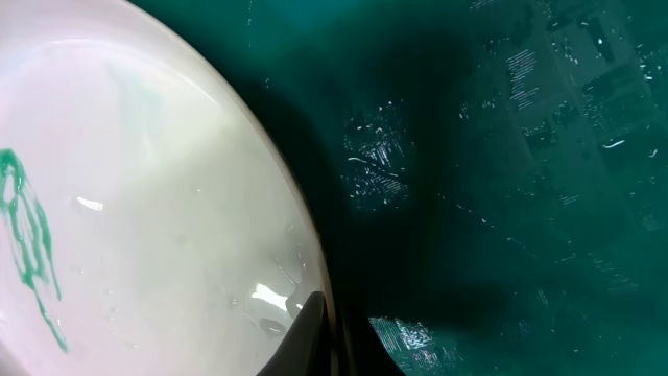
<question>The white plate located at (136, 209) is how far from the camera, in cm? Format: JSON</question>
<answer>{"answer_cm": 11.2}</answer>
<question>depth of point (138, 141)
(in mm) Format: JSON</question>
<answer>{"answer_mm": 106}</answer>
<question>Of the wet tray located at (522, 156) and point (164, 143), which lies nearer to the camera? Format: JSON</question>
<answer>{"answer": "wet tray located at (522, 156)"}</answer>
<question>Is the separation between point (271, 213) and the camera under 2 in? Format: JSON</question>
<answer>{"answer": false}</answer>
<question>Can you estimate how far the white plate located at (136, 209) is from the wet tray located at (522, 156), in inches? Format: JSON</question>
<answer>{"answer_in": 4.5}</answer>
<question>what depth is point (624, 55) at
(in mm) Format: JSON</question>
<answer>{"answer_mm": 67}</answer>
